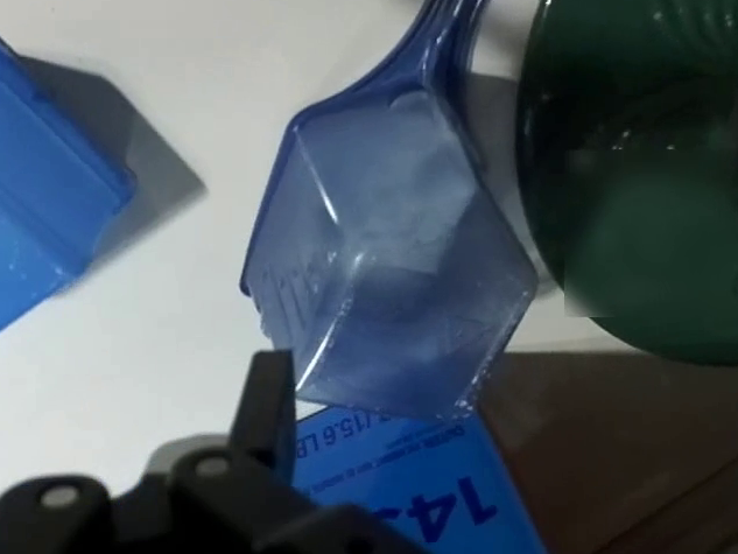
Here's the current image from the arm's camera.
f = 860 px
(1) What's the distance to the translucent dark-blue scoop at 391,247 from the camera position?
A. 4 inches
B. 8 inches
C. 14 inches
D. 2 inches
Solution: B
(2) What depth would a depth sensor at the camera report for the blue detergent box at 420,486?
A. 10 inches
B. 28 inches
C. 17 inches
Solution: A
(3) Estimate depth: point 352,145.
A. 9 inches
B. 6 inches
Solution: A
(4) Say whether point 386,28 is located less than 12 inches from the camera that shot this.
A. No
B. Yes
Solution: B
